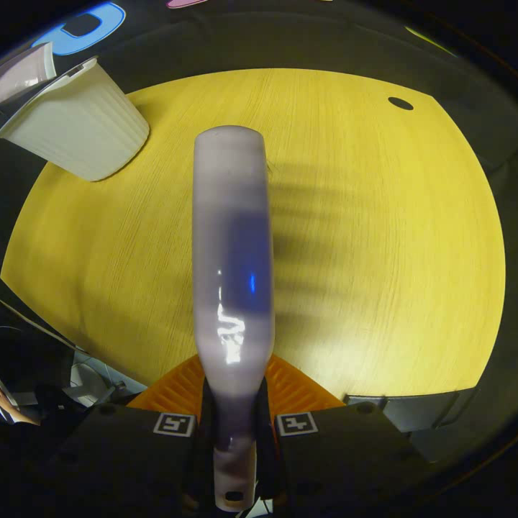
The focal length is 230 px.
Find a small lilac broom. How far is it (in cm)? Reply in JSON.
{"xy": [232, 252], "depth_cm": 9.1}
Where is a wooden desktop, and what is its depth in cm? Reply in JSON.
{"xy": [379, 288], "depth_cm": 18.5}
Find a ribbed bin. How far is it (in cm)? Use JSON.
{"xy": [84, 122], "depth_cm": 18.1}
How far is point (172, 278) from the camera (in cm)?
23.9
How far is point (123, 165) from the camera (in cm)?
28.5
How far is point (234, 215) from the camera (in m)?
0.092
